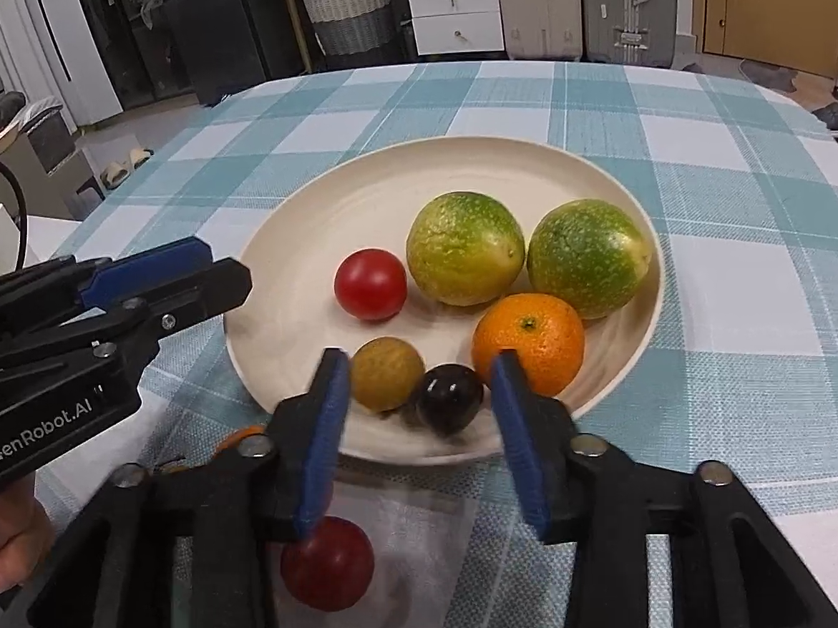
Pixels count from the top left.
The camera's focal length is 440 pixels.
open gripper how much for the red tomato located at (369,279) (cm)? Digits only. 3.2
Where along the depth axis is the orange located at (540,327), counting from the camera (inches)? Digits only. 5.8
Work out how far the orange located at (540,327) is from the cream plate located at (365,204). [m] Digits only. 0.153
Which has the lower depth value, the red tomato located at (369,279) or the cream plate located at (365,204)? red tomato
